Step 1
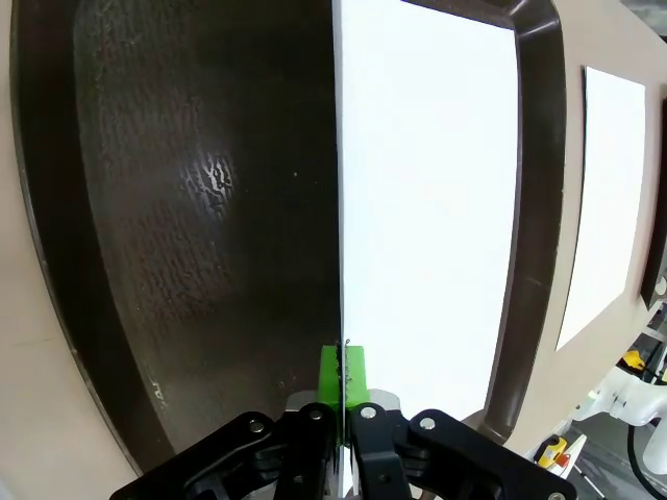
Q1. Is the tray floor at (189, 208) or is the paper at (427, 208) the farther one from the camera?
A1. The farther one is the paper.

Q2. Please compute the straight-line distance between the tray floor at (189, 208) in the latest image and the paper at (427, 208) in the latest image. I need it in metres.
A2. Roughly 0.122m.

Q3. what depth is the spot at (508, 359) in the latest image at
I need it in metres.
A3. The depth is 0.282m.

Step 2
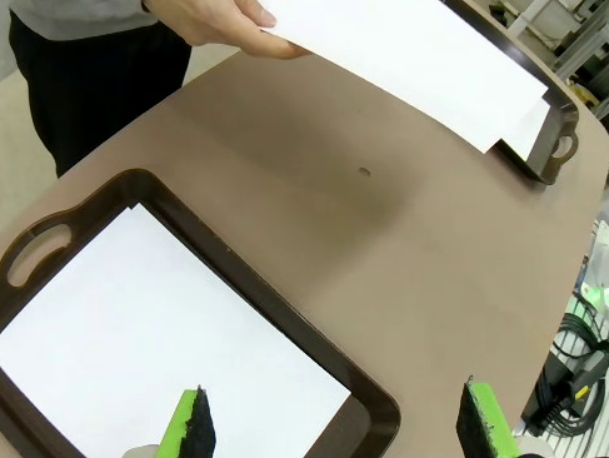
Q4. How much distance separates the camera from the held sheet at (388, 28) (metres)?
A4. About 0.336m from the camera.

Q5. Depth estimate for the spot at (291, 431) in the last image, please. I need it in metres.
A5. It's 0.408m away.

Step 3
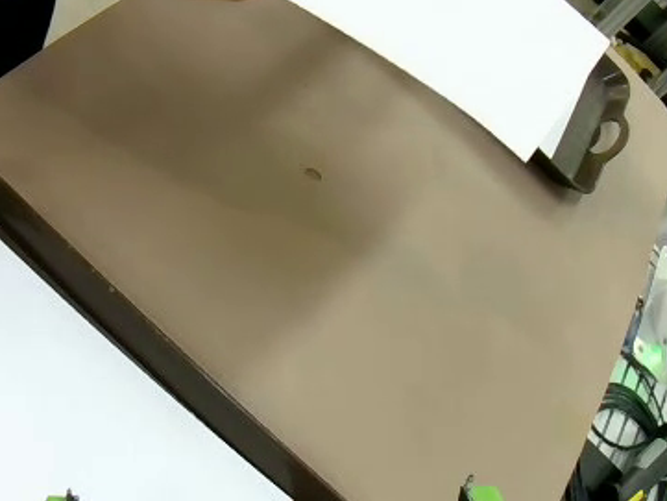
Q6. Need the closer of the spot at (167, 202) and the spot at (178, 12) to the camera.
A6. The spot at (167, 202) is closest.

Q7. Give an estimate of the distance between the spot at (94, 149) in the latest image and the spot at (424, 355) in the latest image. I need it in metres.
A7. 0.313m

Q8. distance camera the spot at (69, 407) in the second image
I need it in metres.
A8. The camera is 0.353m from the spot at (69, 407) in the second image.

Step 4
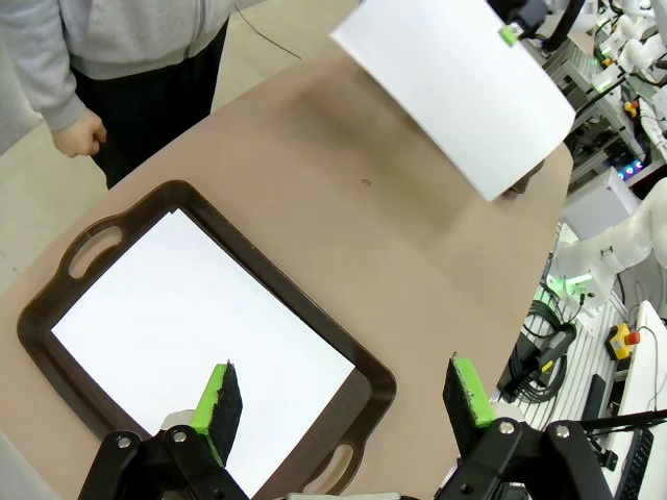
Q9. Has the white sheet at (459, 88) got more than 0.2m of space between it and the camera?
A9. Yep.

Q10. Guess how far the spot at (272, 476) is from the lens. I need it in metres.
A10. Estimated at 0.371m.

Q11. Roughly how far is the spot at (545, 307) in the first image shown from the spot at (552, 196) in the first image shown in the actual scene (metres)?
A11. ~0.087m

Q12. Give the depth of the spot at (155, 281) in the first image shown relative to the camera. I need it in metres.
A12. 0.141m from the camera.

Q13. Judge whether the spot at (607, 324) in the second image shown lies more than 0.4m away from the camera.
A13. Yep.

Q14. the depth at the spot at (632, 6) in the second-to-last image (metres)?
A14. The depth is 1.917m.

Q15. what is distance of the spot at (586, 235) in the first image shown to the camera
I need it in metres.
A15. It's 0.316m away.

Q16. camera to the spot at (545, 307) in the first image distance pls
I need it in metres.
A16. About 0.255m from the camera.

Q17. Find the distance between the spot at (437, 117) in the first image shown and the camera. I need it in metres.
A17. Roughly 0.182m from the viewpoint.

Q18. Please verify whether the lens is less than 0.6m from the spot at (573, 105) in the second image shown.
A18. Nope.

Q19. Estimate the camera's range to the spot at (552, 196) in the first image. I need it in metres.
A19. That's 0.226m.

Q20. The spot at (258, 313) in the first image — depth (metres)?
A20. It's about 0.171m away.

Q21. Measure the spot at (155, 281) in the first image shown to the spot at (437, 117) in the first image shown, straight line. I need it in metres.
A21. approx 0.156m

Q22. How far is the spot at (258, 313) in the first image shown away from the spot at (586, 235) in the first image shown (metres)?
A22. Estimated: 0.325m.

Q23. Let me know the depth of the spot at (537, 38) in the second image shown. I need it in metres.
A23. The depth is 2.504m.

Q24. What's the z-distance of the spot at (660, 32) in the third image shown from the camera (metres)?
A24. Roughly 2.218m from the viewpoint.

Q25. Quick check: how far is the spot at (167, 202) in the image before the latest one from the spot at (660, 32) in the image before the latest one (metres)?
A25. Around 2.331m, point to point.

